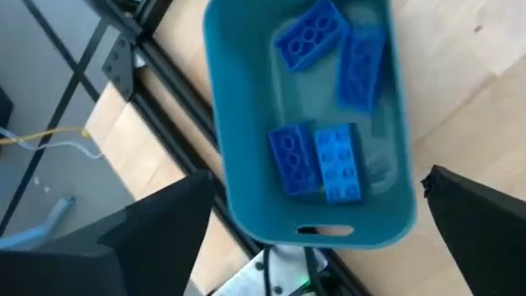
What's the remaining forward stroke to the blue bin @ <310, 99>? around 0.187 meters
